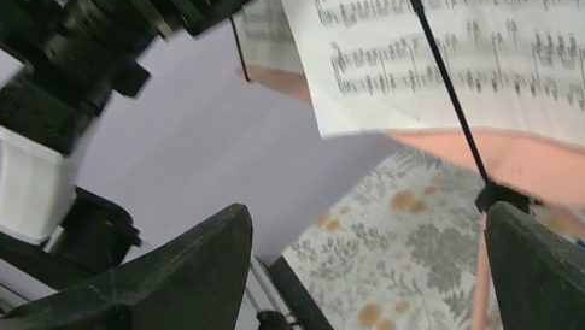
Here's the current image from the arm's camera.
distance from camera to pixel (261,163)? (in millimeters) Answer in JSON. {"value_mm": 970}
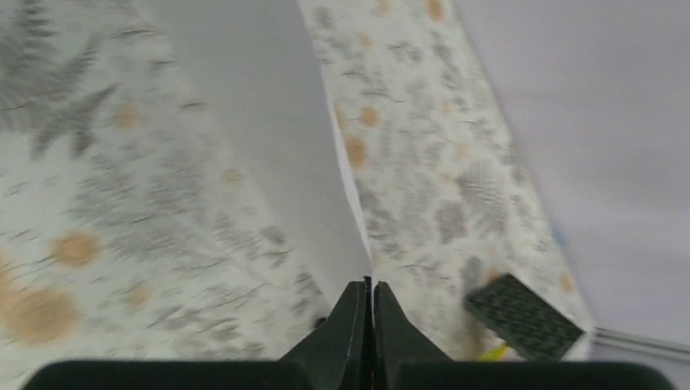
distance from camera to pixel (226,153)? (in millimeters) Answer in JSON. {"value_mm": 340}
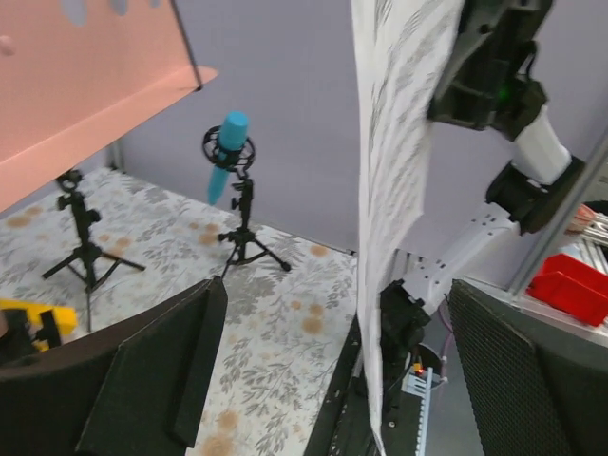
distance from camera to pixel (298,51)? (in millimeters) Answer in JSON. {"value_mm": 803}
